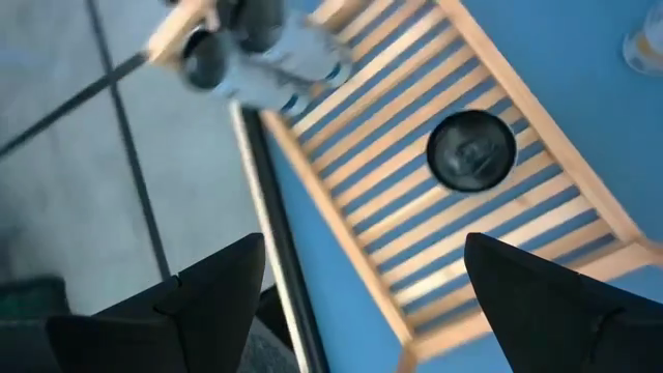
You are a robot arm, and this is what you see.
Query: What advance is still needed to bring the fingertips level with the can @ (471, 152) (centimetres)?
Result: about 11.2 centimetres
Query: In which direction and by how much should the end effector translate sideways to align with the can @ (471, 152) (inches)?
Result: 3.0 inches to the right
